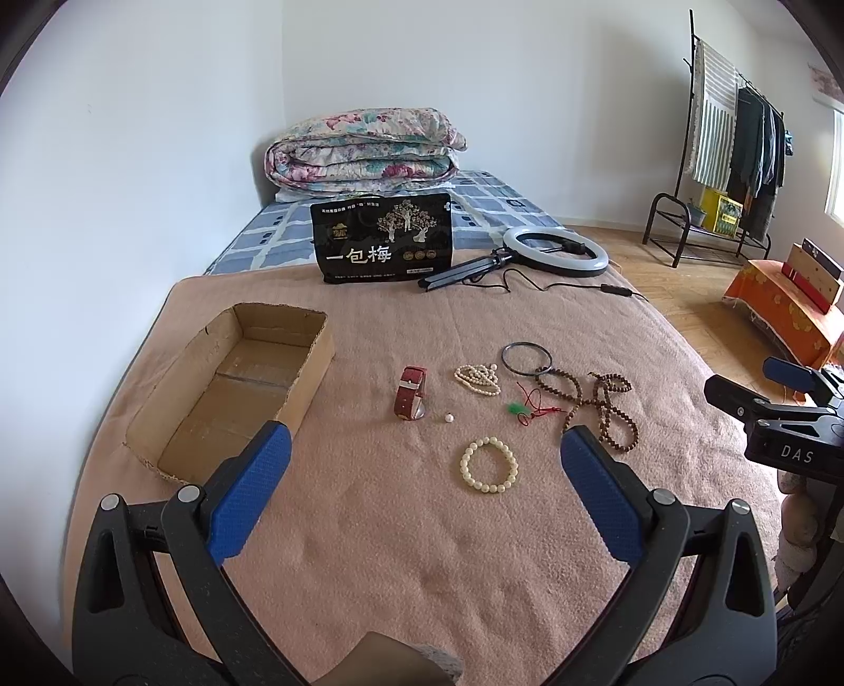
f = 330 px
Query: In a horizontally flipped print of this photo, which half, left or right, should you tell a friend to check for the part of the box at (231, 390)?
Result: right
Query: Measured horizontally, which side edge of the photo is a shorter distance from the box at (231, 390): right or left?
Result: left
